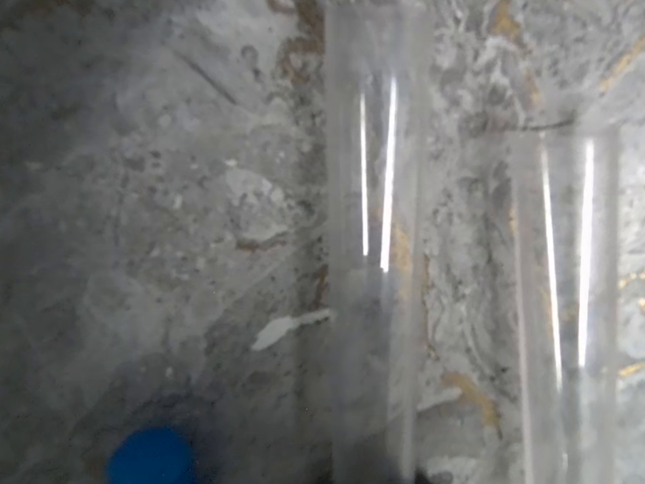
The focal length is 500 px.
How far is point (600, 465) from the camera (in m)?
0.092
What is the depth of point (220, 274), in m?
0.084
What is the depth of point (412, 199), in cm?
7.9
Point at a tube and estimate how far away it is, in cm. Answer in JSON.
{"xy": [563, 163], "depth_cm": 7.9}
